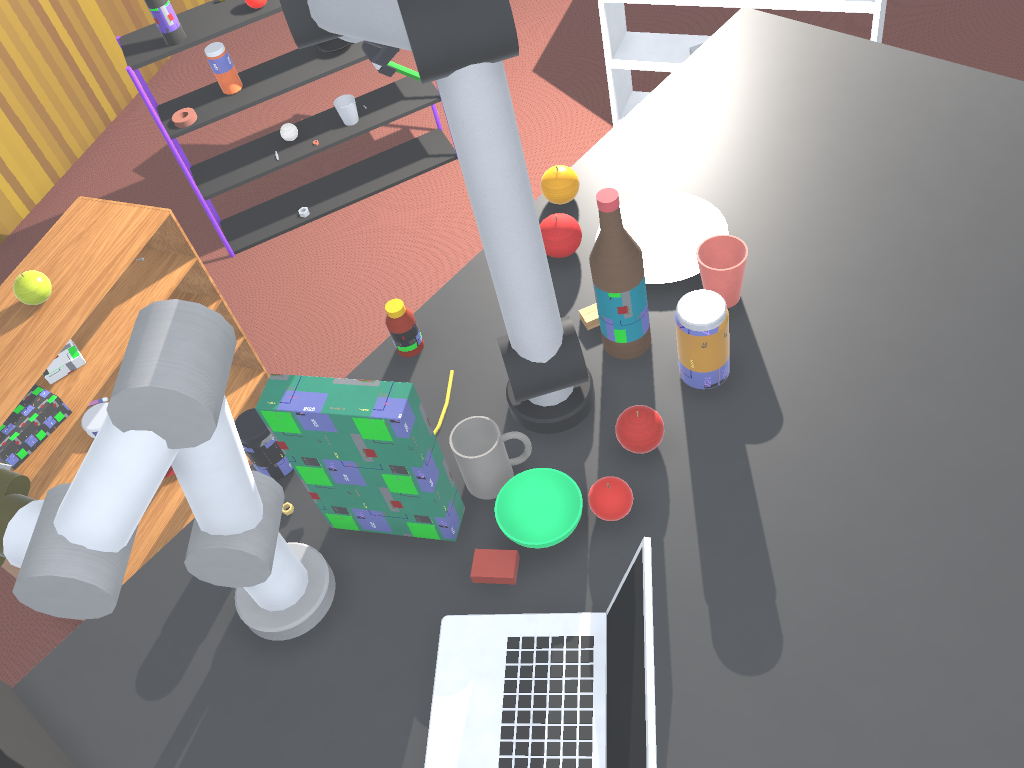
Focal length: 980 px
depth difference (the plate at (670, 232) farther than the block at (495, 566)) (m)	0.35
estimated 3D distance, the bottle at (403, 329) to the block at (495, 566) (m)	0.44
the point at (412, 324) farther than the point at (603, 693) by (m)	0.37
